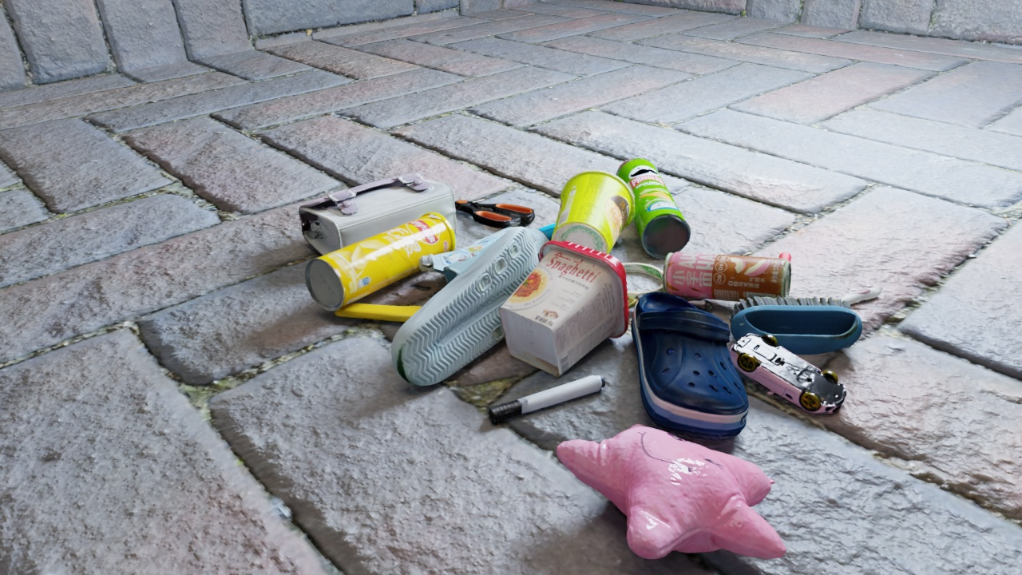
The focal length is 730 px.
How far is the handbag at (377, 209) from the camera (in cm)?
109.8
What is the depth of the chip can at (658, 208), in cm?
112.4
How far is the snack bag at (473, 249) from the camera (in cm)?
99.7
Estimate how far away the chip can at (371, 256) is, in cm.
97.1
